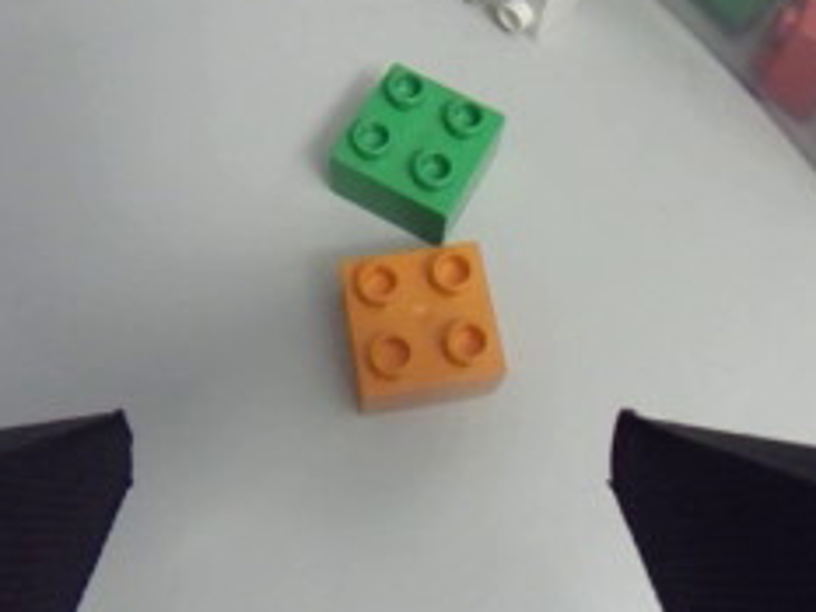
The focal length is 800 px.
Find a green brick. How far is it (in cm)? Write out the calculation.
Pixel: (408, 159)
Endpoints: (378, 215), (446, 88)
Apparent size = sqrt((446 - 378)^2 + (215 - 88)^2) = 144 px
True size ≈ 3.5 cm
Distance from the camera = focal length * true size / apparent size = 800 * 3.5 / 144 = 19.4 cm
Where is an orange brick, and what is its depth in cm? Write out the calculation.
Pixel: (418, 292)
Endpoints: (411, 253), (434, 398)
Apparent size = sqrt((434 - 411)^2 + (398 - 253)^2) = 147 px
True size ≈ 3.2 cm
Distance from the camera = focal length * true size / apparent size = 800 * 3.2 / 147 = 17.4 cm
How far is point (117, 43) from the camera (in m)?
0.222
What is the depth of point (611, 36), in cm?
22.5
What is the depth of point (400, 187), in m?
0.183
